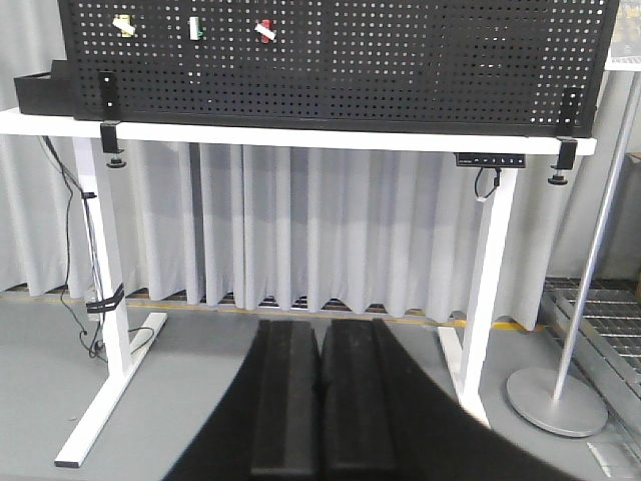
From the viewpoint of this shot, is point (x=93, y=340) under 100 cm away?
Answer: No.
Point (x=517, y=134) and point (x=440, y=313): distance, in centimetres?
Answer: 103.9
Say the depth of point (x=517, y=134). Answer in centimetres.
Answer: 95.6
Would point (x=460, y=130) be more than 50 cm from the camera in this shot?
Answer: Yes.
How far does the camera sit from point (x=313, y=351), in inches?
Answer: 4.0
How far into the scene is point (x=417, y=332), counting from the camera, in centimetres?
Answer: 184.2
